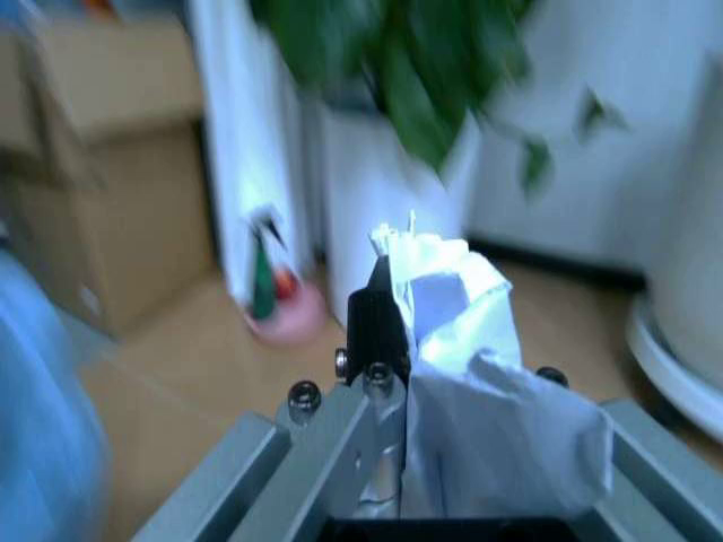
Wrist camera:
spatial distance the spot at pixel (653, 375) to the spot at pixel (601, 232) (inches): 17.7
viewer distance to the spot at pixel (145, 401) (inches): 30.6
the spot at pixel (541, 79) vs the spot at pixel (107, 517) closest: spot at pixel (107, 517)
